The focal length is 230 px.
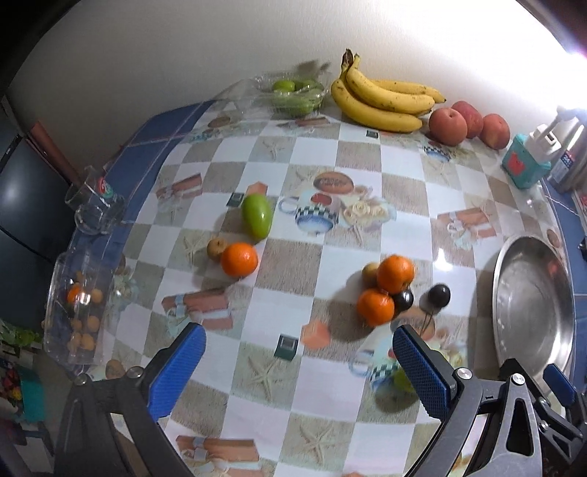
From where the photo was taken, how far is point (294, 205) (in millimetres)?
275

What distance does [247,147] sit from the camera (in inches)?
12.87

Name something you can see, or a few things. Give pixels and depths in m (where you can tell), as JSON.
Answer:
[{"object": "glass", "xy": [95, 211]}, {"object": "green mango", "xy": [257, 215], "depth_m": 0.240}]

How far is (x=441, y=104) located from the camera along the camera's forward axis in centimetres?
30.3

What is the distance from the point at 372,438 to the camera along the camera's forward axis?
16.1 centimetres

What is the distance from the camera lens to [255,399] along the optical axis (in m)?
0.192

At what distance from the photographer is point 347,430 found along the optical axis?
169 mm

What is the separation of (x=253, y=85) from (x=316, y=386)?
538 mm

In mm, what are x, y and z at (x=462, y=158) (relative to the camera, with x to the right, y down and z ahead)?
(284, -171, 281)

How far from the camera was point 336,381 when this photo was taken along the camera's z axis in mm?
192

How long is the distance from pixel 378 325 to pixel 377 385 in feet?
0.207

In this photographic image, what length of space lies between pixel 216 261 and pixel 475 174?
0.415m

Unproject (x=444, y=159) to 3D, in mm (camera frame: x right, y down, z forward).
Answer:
(240, -161, 282)

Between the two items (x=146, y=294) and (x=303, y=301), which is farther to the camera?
(x=146, y=294)

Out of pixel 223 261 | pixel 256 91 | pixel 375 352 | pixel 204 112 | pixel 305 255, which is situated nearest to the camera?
pixel 375 352

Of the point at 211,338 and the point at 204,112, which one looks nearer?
the point at 211,338

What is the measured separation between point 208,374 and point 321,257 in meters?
0.179

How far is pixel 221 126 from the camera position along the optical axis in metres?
0.372
